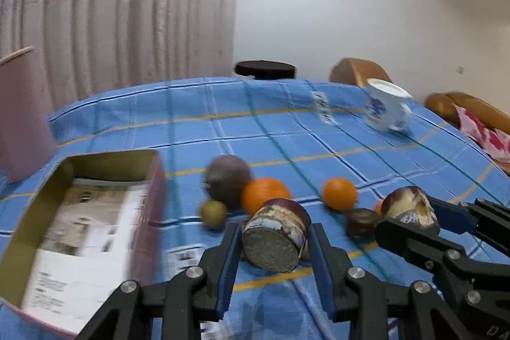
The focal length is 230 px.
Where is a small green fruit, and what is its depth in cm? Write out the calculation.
Pixel: (213, 212)
Edges: (213, 200), (213, 230)
Apparent span = 230 - 200 = 30 px
Real span ~ 2.7 cm
Distance = focal length * real span / apparent span = 230 * 2.7 / 30 = 20.7 cm
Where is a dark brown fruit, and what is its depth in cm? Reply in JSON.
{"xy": [362, 221], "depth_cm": 19.3}
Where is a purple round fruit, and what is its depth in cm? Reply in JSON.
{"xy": [228, 179], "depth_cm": 20.3}
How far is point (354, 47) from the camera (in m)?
2.164
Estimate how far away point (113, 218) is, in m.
0.189
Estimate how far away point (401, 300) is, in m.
0.061
